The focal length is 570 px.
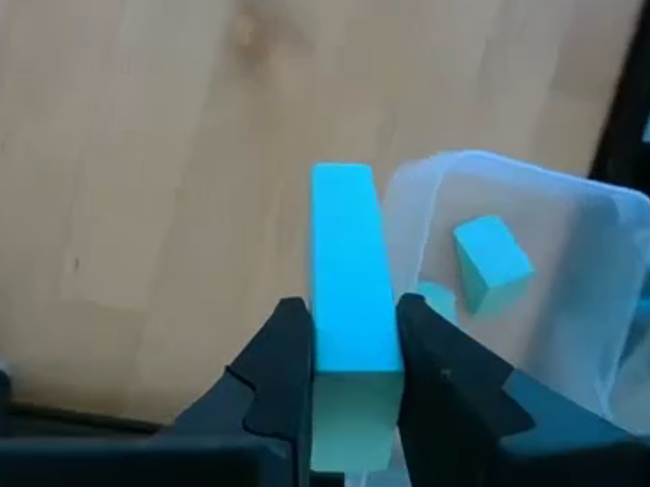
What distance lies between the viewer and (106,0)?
0.838 feet

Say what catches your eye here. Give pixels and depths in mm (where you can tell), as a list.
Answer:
- clear bin (553, 329)
- teal block (490, 254): 325 mm
- long mint-teal block (352, 274): 105 mm

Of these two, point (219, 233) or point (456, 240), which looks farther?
point (456, 240)

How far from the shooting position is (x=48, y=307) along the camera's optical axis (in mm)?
273

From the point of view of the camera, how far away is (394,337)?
9.0cm

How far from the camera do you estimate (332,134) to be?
303 mm

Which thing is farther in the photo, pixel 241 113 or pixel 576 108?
pixel 576 108

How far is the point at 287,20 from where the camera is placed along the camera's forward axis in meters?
0.28

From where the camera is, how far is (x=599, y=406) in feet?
1.05

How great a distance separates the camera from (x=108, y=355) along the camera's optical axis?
287 millimetres

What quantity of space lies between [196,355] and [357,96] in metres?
0.16

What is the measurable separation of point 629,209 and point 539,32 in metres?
0.11

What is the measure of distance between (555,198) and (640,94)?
3.35 inches

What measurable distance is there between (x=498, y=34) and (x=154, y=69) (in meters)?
0.19

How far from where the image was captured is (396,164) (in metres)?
0.32

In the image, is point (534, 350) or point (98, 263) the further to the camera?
point (534, 350)

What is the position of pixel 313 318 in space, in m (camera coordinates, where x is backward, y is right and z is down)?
(-0.094, -0.002, 0.012)

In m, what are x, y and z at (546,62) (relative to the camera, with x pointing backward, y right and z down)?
(-0.337, 0.128, -0.106)
